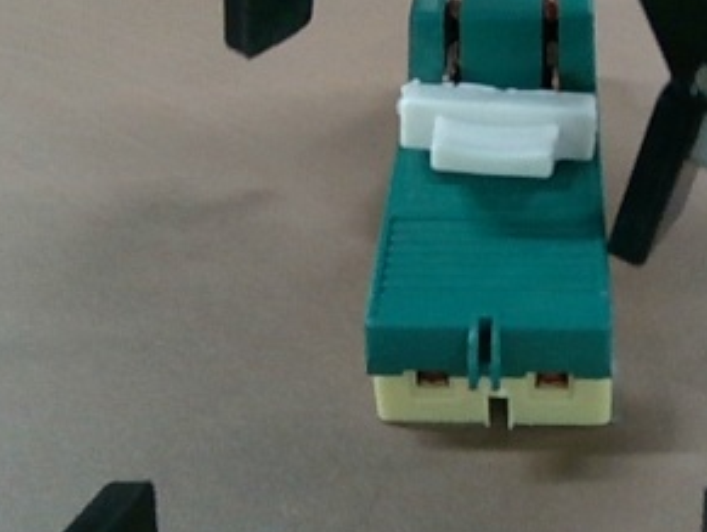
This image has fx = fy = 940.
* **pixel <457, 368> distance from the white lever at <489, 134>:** 4.4 cm
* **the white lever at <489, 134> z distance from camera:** 17.4 cm
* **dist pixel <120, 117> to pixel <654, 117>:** 17.3 cm
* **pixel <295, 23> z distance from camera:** 20.5 cm
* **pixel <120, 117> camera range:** 27.6 cm
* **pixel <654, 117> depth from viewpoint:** 14.8 cm
